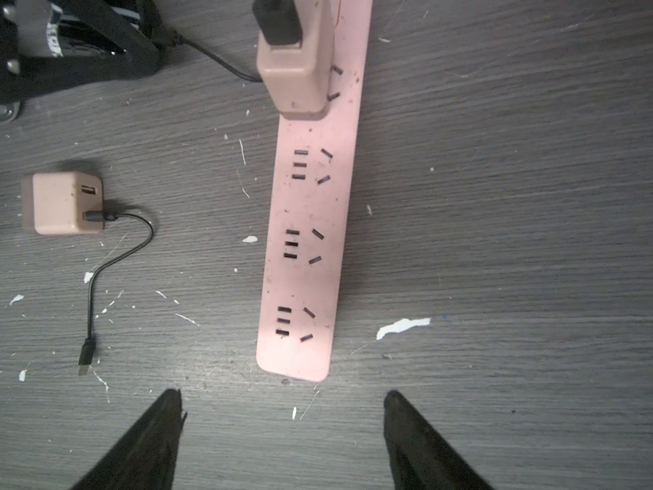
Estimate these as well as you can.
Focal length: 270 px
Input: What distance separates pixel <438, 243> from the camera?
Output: About 17.8cm
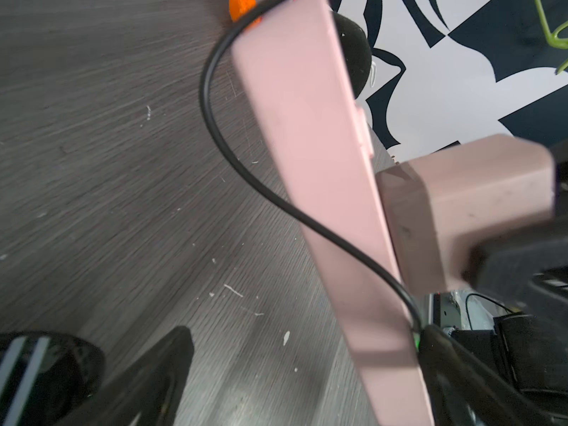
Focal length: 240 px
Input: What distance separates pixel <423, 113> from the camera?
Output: About 43.5cm
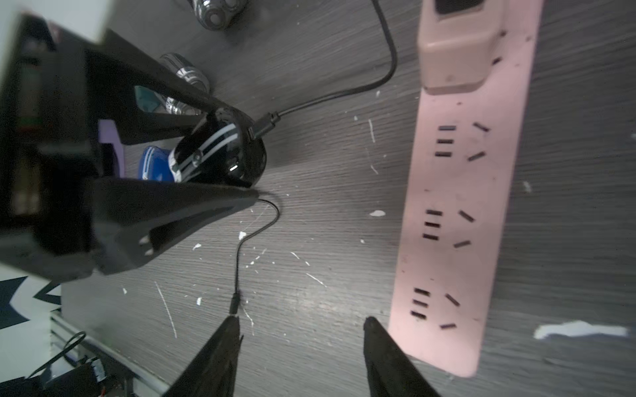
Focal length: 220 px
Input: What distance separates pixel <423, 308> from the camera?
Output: About 12.6cm
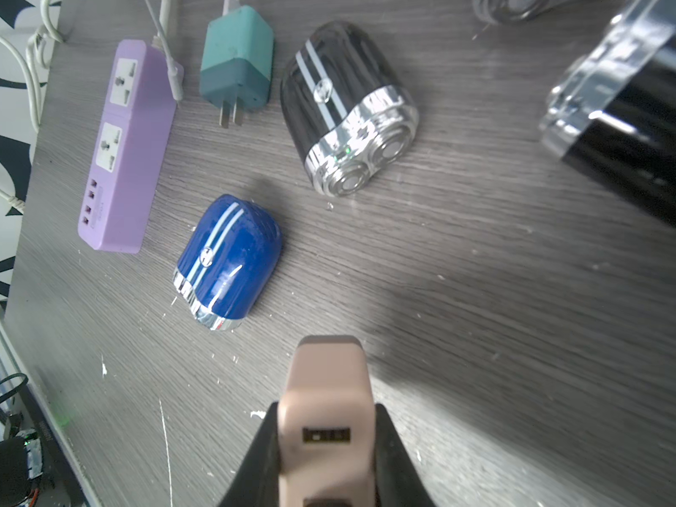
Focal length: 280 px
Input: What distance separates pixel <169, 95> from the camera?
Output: About 23.1cm
